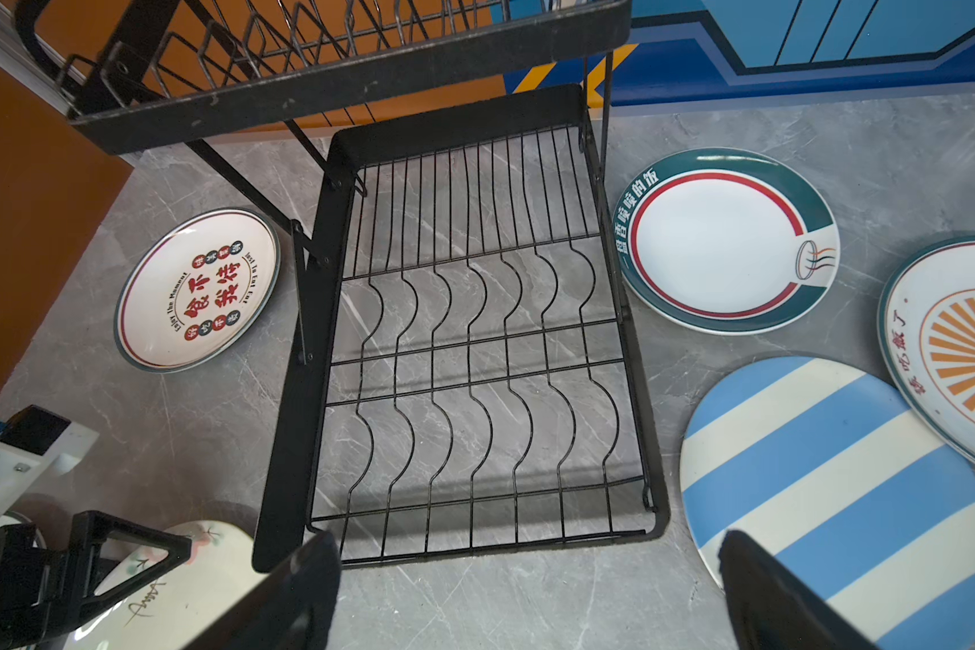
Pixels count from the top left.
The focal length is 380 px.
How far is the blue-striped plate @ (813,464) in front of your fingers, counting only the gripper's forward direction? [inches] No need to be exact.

6 inches.

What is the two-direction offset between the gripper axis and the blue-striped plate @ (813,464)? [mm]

Right by 223 millimeters and down by 132 millimeters.

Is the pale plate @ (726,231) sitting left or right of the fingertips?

Right.

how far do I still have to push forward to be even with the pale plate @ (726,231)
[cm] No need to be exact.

32 centimeters.

